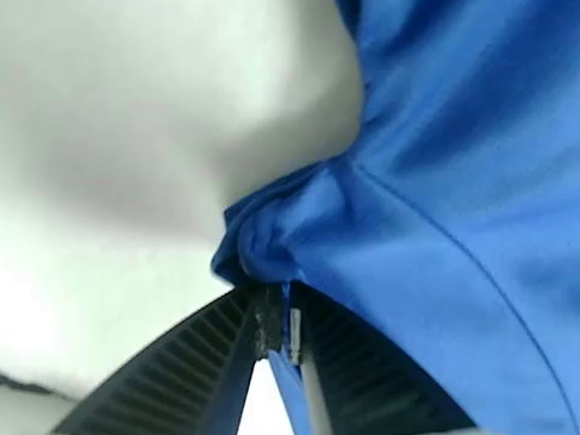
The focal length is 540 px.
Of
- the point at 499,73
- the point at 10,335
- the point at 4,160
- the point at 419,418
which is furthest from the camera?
the point at 10,335

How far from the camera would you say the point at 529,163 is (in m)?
0.11

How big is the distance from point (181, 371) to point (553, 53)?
0.09m

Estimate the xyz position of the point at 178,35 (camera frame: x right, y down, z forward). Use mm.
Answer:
(-23, -38, 112)

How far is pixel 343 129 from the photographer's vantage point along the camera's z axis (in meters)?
0.12

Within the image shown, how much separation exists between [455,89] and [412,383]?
59 millimetres

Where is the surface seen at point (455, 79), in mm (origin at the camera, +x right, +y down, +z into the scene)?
(34, -28, 109)

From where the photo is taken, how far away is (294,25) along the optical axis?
110 millimetres

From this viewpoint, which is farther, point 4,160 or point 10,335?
point 10,335

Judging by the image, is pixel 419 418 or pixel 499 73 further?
pixel 499 73

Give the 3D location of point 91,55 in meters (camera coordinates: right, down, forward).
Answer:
(-0.042, -0.034, 0.115)

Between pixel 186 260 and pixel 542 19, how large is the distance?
3.79 inches

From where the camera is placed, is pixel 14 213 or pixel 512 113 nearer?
pixel 512 113

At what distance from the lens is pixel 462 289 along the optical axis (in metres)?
0.13

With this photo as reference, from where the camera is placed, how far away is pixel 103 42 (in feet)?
0.37

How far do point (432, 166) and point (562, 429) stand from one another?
0.296 ft

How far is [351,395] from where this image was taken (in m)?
0.09

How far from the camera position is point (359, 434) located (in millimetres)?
83

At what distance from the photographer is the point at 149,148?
0.12 metres

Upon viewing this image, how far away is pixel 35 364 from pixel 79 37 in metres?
0.10

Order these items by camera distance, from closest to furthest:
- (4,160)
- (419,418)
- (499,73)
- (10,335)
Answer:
(419,418) < (499,73) < (4,160) < (10,335)

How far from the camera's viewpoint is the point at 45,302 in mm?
147

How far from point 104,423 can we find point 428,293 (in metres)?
0.08
